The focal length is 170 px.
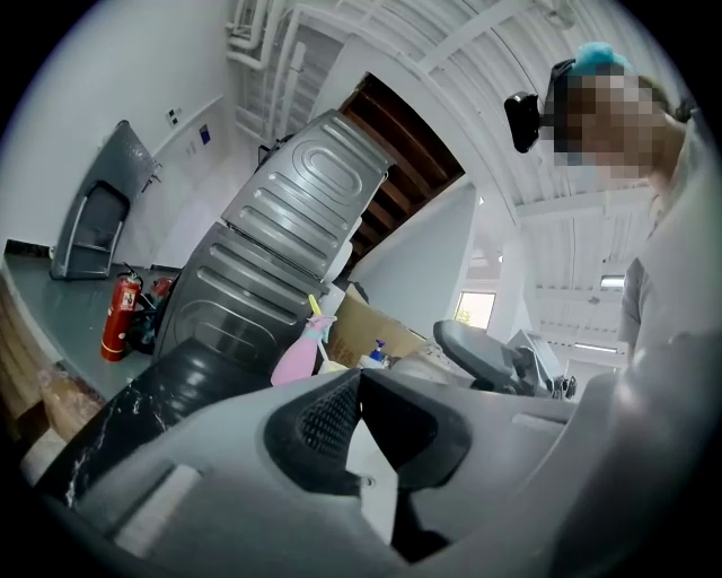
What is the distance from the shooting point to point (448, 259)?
128.1 centimetres

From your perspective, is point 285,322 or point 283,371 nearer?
point 283,371

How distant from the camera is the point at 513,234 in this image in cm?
151.9

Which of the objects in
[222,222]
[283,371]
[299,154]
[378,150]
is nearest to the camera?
[283,371]

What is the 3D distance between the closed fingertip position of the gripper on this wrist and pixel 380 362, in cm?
38.5

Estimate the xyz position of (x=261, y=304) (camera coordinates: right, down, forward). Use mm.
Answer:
(-378, 67, 590)

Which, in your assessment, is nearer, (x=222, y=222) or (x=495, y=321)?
(x=222, y=222)

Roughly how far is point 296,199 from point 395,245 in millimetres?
1560

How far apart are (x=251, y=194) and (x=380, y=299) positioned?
143.2 cm

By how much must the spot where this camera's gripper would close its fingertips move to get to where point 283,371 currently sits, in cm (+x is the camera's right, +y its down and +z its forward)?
(-18.2, 14.0, 23.2)

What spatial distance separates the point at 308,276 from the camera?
0.681 meters

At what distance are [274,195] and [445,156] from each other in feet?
5.638

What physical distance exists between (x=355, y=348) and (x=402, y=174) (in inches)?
65.57

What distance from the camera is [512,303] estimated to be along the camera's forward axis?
4.523 ft

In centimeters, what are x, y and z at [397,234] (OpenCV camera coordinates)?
(44.2, -63.1, 197.5)

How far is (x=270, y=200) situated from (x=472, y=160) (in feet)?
5.294

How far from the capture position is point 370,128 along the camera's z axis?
124.8 centimetres

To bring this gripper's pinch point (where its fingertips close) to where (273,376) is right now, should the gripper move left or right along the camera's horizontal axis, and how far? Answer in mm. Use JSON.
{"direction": "left", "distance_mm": 212}

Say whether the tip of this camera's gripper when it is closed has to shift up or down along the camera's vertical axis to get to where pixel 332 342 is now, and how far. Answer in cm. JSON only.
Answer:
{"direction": "down", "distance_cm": 22.7}

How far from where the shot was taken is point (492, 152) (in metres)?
1.067

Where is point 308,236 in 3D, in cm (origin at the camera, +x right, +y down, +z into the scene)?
(-21.6, -20.7, 66.9)

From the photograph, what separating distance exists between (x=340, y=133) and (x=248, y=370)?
3.862ft

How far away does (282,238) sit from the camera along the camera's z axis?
2.028ft

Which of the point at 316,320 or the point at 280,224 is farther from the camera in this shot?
the point at 280,224

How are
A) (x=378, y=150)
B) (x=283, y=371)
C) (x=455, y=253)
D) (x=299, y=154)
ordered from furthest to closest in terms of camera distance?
(x=455, y=253), (x=378, y=150), (x=299, y=154), (x=283, y=371)

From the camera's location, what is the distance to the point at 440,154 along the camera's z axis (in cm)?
135.5

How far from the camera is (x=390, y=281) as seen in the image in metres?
1.747
